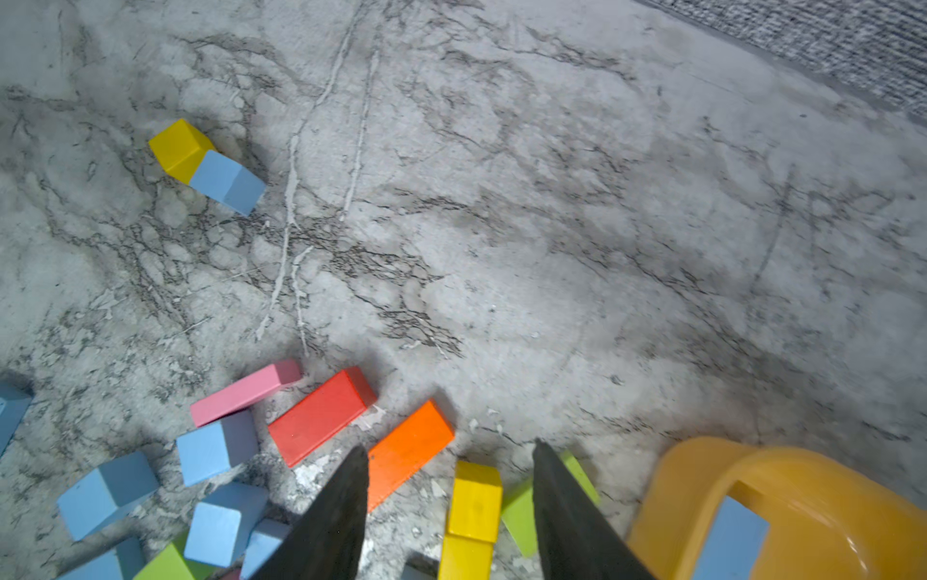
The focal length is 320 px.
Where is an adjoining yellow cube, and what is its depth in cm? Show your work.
Position in the image: (478, 482)
Opposite edges: (451, 498), (500, 506)
Apparent size = sqrt((500 - 451)^2 + (506 - 498)^2) = 50 px
True size ≈ 3.0 cm
Distance from the camera = focal length * true size / apparent size = 320 * 3.0 / 50 = 19.2 cm
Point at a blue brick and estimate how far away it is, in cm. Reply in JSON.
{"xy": [227, 514], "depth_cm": 19.9}
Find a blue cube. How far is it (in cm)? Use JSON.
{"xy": [220, 445], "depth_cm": 20.6}
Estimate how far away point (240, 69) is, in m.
0.286
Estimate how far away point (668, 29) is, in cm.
28.0
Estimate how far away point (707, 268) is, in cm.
24.9
